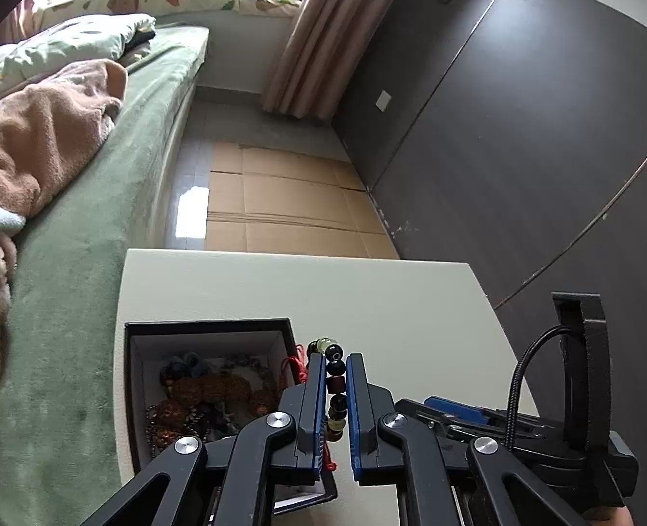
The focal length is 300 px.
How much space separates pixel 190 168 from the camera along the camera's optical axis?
3.292 feet

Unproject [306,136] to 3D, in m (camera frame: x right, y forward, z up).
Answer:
(-0.090, 1.460, 0.665)

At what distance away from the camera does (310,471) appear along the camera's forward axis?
0.06 meters

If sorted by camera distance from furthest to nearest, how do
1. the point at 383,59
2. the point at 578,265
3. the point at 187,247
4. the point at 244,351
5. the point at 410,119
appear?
the point at 383,59
the point at 410,119
the point at 187,247
the point at 578,265
the point at 244,351

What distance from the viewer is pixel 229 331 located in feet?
0.56

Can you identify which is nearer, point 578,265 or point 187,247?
point 578,265

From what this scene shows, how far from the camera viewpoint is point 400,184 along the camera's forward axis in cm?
109.8

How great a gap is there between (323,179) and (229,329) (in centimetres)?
115.3

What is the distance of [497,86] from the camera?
0.67 metres

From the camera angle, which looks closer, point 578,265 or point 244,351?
point 244,351

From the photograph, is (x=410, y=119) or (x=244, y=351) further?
(x=410, y=119)

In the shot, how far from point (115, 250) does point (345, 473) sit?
0.28 meters

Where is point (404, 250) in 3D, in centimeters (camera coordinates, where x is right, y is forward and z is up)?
(29.7, 106.3, 4.7)

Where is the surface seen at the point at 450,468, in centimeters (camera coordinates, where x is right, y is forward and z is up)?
(3.3, 5.9, -5.4)

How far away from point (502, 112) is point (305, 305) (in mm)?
820

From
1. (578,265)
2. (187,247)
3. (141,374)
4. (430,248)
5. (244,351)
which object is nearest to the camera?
(141,374)

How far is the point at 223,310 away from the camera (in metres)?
0.23

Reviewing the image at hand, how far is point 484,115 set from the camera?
0.73 m

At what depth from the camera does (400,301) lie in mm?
314

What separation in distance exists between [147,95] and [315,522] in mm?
648

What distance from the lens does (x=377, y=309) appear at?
295 mm

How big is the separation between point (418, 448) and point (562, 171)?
30.09 inches

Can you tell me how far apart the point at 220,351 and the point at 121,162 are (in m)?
0.29
